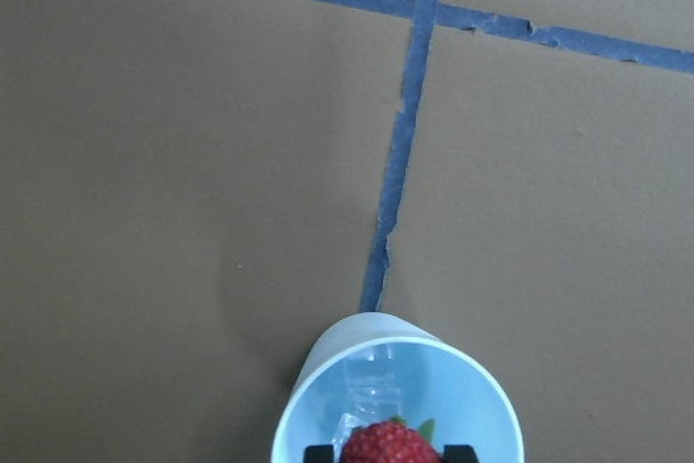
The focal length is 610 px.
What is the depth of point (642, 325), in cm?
27.5
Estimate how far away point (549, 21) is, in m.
0.278
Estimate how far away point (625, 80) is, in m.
0.279
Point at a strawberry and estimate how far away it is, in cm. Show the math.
Position in the image: (386, 442)
Edges: (347, 443), (428, 443)
Size in the image = 428 - 347 = 81 px
Real size: about 2.2 cm
Depth = focal length * real size / size in the image = 610 * 2.2 / 81 = 16.6 cm
